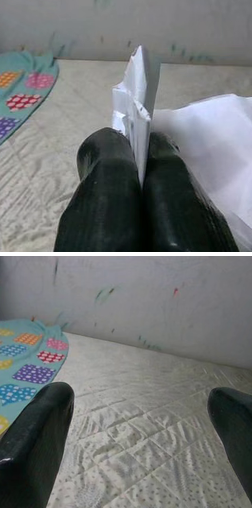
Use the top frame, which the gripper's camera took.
[INFO] the spot at pixel (230, 71) depth estimate (cm): 125.2
[INFO] further back: the spot at pixel (229, 182) or the spot at pixel (198, 91): spot at pixel (198, 91)
[INFO] depth of the crumpled white paper at pixel (223, 157) (cm): 11.2
[INFO] foreground pick, the spot at pixel (136, 181) vs the spot at pixel (27, 88): spot at pixel (136, 181)
[INFO] shallower of the spot at pixel (21, 127) and the spot at pixel (20, 99): spot at pixel (21, 127)
[INFO] line length the spot at pixel (21, 127) to the crumpled white paper at pixel (223, 157) (cm): 92.5
[INFO] 3D distance between the spot at pixel (20, 99) and the spot at pixel (230, 71) (cm): 78.8
